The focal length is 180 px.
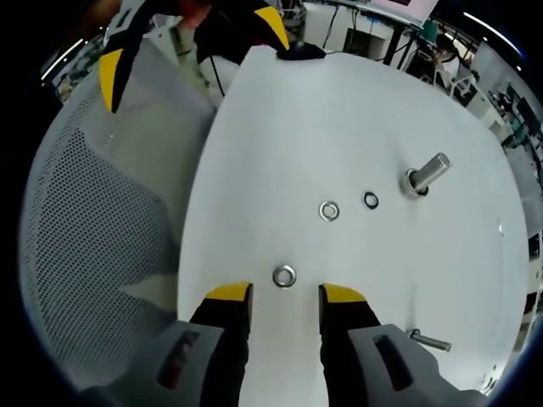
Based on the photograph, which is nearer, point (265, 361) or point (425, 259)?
point (265, 361)

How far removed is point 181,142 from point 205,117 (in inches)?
2.22

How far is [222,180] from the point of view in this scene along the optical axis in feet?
0.574

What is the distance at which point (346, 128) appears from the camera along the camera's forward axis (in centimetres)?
20.3

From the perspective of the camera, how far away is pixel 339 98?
0.747 ft

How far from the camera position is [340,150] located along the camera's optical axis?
0.620 ft

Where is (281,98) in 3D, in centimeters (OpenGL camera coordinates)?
(0.5, 15.5, -22.4)

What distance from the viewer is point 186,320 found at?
12.5 cm

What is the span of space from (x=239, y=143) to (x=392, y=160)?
0.187 m

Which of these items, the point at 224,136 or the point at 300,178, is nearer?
the point at 300,178

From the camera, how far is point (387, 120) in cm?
21.5

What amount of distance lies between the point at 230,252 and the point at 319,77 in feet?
1.016

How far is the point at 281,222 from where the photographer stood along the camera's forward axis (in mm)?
159

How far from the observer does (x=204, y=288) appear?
0.449 feet

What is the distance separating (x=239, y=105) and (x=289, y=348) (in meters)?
0.289

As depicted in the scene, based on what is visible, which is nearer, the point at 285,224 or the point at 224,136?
the point at 285,224

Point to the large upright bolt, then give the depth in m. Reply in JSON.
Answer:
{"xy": [424, 174], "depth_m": 0.137}

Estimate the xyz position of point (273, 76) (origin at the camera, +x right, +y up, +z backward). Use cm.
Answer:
(-0.8, 22.5, -25.0)
